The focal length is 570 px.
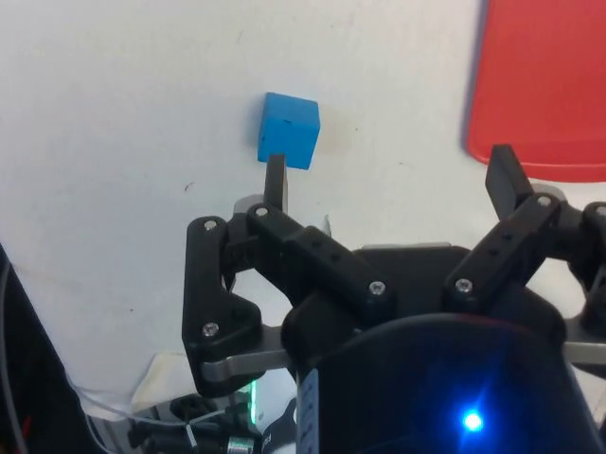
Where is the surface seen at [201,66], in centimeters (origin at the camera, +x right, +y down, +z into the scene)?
(-9.5, -15.7, 53.0)

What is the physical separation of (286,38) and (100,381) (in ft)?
1.86

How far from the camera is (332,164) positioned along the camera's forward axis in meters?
0.60

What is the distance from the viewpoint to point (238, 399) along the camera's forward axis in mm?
809

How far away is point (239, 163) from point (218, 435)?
0.47m

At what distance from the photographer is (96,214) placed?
637 mm

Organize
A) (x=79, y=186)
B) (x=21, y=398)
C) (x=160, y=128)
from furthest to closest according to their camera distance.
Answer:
1. (x=21, y=398)
2. (x=79, y=186)
3. (x=160, y=128)

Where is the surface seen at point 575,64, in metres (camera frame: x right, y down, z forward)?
(0.247, -0.158, 0.530)

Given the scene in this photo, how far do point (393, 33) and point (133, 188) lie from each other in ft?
1.01

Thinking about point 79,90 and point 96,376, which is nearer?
point 79,90

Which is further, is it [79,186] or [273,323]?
[273,323]

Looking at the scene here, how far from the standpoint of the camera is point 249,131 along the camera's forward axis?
22.58 inches

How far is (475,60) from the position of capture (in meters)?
0.53

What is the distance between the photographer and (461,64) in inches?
20.92

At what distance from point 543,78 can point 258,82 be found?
26.3 centimetres

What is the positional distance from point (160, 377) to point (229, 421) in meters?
0.13

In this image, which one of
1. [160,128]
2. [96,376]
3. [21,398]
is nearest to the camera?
[160,128]

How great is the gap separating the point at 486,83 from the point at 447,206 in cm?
14.6

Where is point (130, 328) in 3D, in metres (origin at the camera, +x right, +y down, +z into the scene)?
(-0.229, 0.120, 0.757)

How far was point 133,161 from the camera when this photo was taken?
594mm

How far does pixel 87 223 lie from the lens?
0.65m

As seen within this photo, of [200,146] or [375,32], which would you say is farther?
[200,146]

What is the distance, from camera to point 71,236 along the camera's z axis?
0.66m
